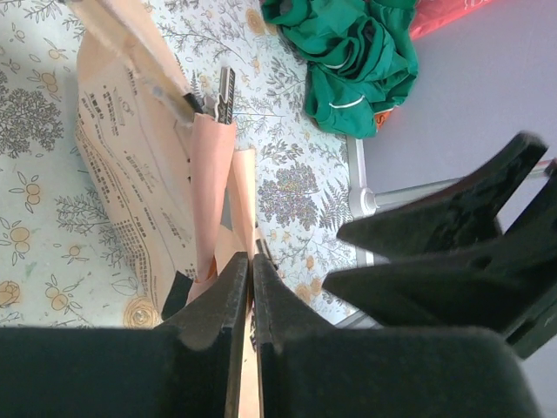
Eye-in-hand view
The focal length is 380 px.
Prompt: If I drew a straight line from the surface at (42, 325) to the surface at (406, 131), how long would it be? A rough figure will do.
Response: 0.69 meters

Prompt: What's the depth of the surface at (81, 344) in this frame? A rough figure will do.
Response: 0.03 meters

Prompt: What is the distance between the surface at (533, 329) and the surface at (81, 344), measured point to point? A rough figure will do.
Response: 0.20 meters

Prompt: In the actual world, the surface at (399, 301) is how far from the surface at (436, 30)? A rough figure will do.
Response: 0.67 meters

